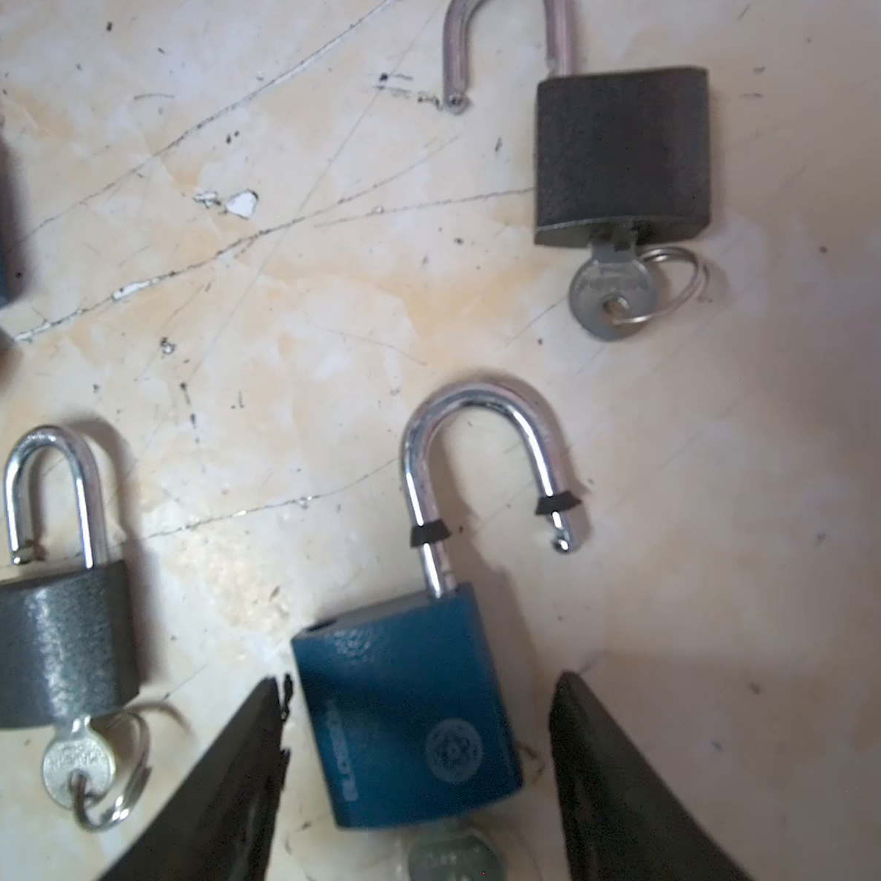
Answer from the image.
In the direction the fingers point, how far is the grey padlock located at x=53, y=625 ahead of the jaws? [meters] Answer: Approximately 0.014 meters
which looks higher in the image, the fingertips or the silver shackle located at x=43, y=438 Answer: The silver shackle located at x=43, y=438
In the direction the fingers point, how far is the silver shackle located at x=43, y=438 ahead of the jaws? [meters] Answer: Approximately 0.037 meters
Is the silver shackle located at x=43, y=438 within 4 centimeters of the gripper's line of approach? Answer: No
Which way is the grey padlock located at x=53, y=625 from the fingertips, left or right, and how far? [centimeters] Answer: 7.3 centimeters to the left
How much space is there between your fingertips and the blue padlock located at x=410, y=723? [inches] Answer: Approximately 0.2 inches
